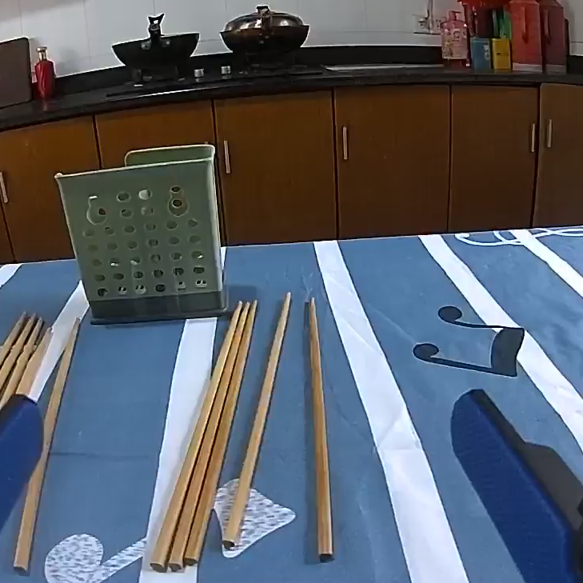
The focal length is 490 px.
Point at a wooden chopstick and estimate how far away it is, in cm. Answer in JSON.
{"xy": [272, 367], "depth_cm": 35.4}
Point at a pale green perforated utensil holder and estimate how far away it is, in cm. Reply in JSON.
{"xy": [142, 222], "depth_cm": 39.9}
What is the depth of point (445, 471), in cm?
24.8
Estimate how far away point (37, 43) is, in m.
1.82
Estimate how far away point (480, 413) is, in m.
0.10
